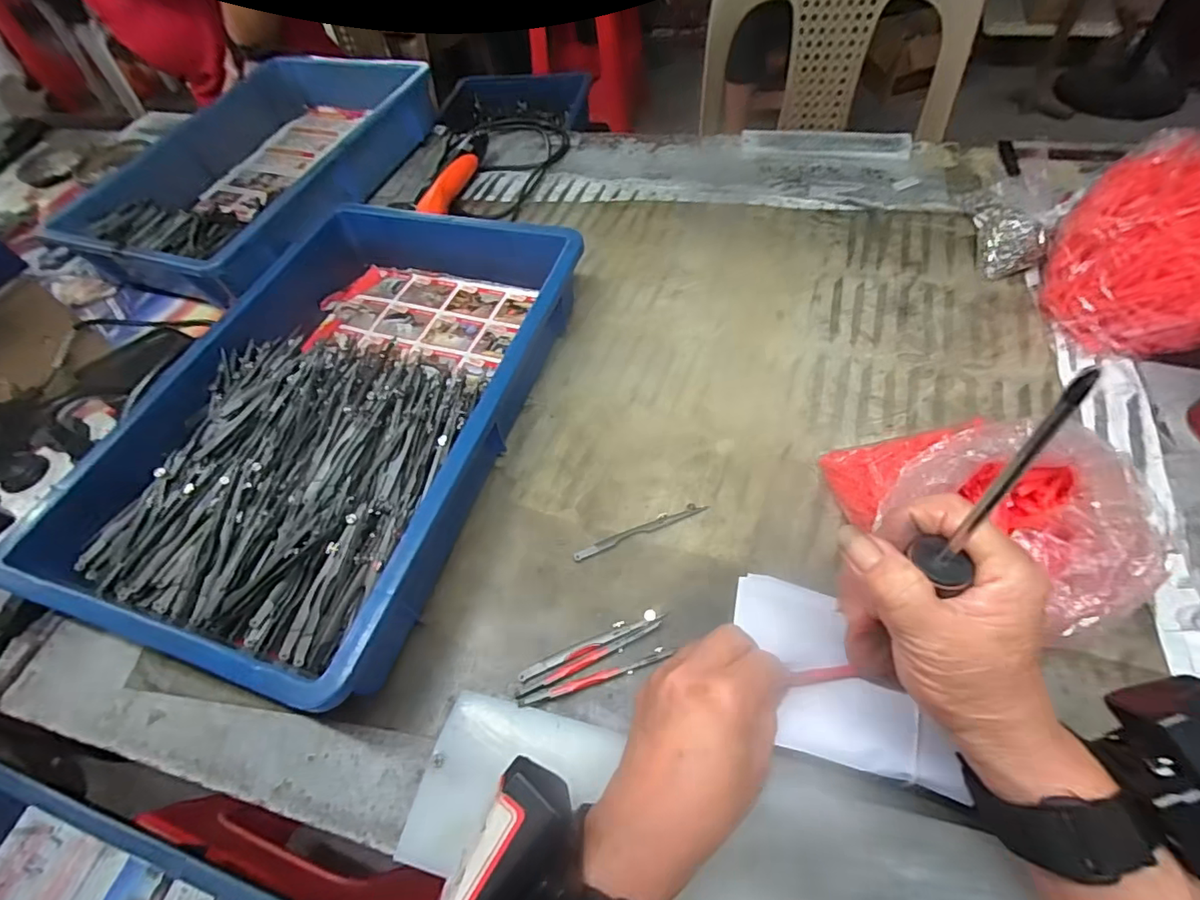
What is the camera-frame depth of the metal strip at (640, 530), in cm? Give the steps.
Edges: (573, 559), (704, 506)
True span parallel to the image plane ≈ 10.8 cm
Apparent span = sqrt((704 - 573)^2 + (559 - 506)^2) = 141 px
Focal length ≈ 530 px
Distance = focal length * true span / apparent span = 530 * 10.8 / 141 = 40.6 cm
